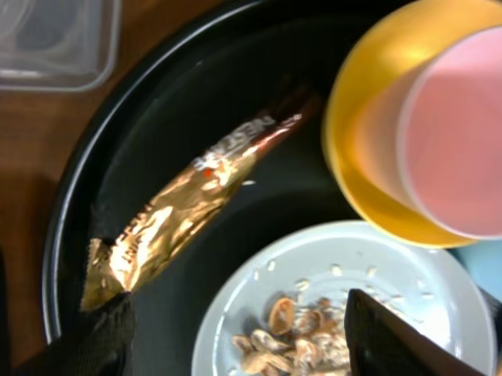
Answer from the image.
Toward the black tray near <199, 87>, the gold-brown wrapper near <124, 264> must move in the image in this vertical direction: up.
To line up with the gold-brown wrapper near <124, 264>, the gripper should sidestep left.
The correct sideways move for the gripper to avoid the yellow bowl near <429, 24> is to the left.
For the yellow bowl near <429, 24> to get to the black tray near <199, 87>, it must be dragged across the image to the left.
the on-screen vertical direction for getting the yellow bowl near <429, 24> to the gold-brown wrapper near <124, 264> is down
